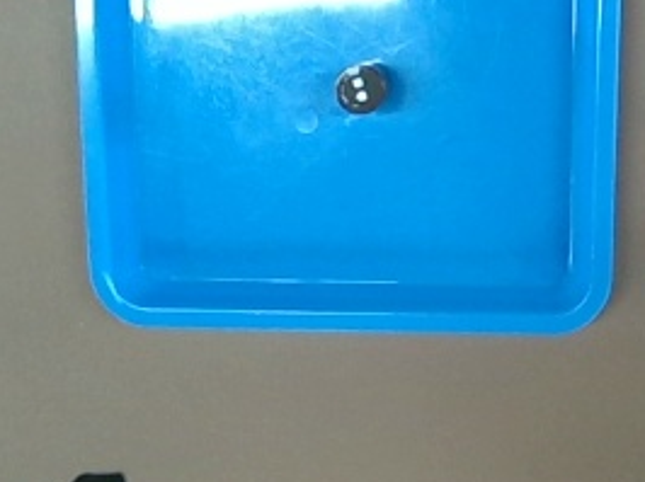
* **the spot at column 367, row 110 distance to camera:** 56 cm
* **the spot at column 122, row 369 → the spot at column 367, row 110 length:** 26 cm
* **the spot at column 129, row 400 distance to camera:** 68 cm
* **the spot at column 129, row 400 → the spot at column 381, row 163 length:** 24 cm
* **viewer distance to the spot at column 166, row 415:** 67 cm
